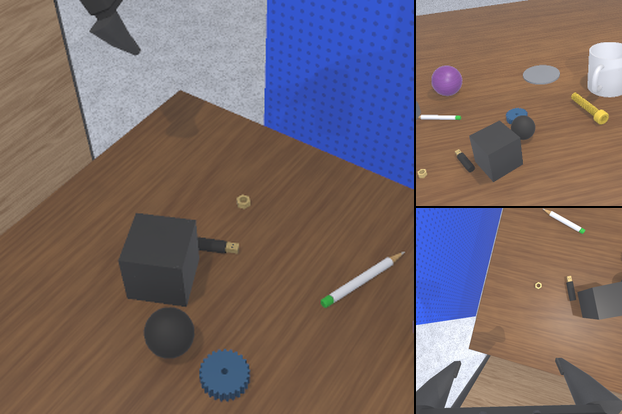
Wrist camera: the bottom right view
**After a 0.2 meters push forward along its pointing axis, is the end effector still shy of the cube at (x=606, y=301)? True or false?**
false

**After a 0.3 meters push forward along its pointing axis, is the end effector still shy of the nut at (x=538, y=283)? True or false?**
false

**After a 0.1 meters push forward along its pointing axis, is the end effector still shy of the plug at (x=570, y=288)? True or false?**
true

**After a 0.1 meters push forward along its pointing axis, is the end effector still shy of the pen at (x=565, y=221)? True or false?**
true

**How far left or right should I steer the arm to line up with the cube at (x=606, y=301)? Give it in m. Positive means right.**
0.172

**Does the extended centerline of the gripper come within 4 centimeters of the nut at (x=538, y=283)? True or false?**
false

